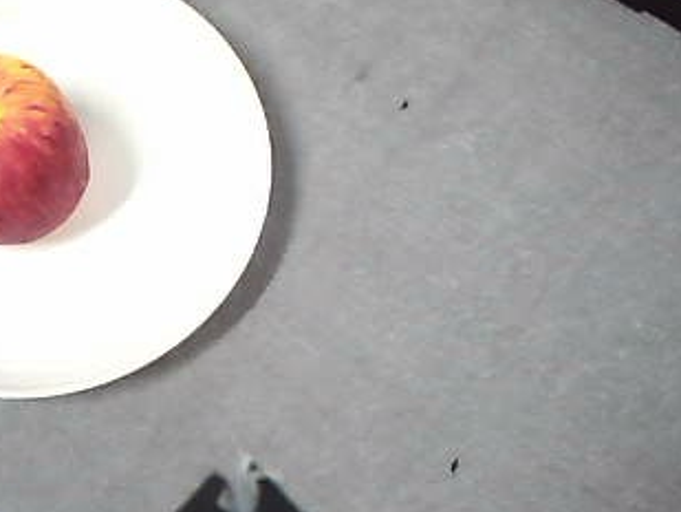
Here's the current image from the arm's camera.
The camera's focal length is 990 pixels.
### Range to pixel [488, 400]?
42.2 cm.

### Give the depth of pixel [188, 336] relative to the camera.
41.8 cm.

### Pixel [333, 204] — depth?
44.6 cm.

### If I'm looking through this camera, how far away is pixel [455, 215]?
45.0 cm.

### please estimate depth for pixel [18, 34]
45.7 cm.

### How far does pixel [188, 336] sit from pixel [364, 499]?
10.0 cm.

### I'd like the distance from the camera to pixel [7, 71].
37.5 cm.

